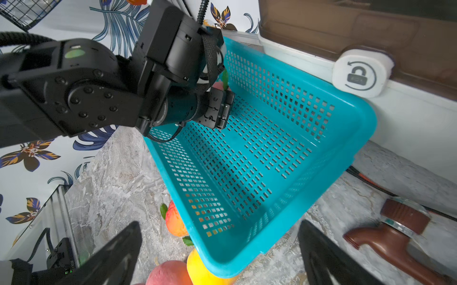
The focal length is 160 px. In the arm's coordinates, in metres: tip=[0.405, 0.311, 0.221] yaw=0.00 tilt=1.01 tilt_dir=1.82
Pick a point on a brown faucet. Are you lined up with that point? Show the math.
Brown faucet: pixel (405, 220)
Going straight down, the gripper lands at: (255, 231)
Offset right in the image ≈ 0.165 m
Offset up in the image ≈ 0.013 m
Image right, in the arm's axes = (cos(yaw), sin(yaw)) = (cos(0.00), sin(0.00)) = (1.000, 0.000)
Image up, in the arm's axes = (-sin(yaw), cos(yaw)) = (0.000, 1.000)
Move = offset right * image right + offset up * image up = 0.165 * (1.000, 0.000) + 0.013 * (0.000, 1.000) = (0.165, 0.013) m
New position = tip + move = (0.405, 0.311) + (0.165, 0.013) = (0.570, 0.324) m
Length of the move = sqrt(0.165^2 + 0.013^2) = 0.166 m
Lined up (within 0.02 m)? 0.166 >= 0.02, so no
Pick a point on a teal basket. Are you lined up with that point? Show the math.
Teal basket: pixel (246, 175)
Going straight down, the gripper lands at: (255, 231)
Offset right in the image ≈ -0.026 m
Offset up in the image ≈ 0.092 m
Image right, in the arm's axes = (cos(yaw), sin(yaw)) = (cos(0.00), sin(0.00)) = (1.000, 0.000)
Image up, in the arm's axes = (-sin(yaw), cos(yaw)) = (0.000, 1.000)
Move = offset right * image right + offset up * image up = -0.026 * (1.000, 0.000) + 0.092 * (0.000, 1.000) = (-0.026, 0.092) m
New position = tip + move = (0.405, 0.311) + (-0.026, 0.092) = (0.379, 0.403) m
Length of the move = sqrt((-0.026)^2 + 0.092^2) = 0.096 m
Lined up (within 0.02 m)? 0.096 >= 0.02, so no
